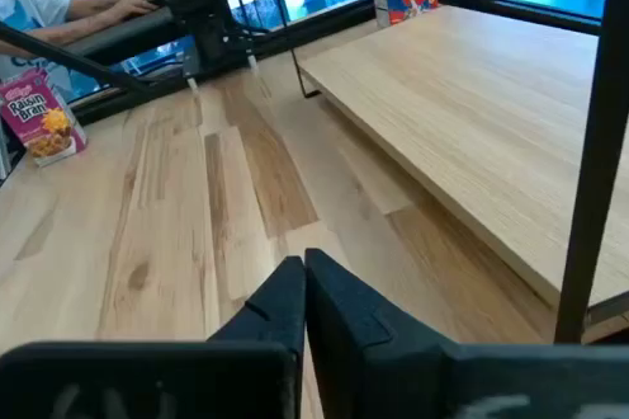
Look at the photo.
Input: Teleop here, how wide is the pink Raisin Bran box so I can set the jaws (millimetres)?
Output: 81mm
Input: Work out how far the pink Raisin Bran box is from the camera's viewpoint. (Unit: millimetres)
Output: 572mm
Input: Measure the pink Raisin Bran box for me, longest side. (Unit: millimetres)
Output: 122mm
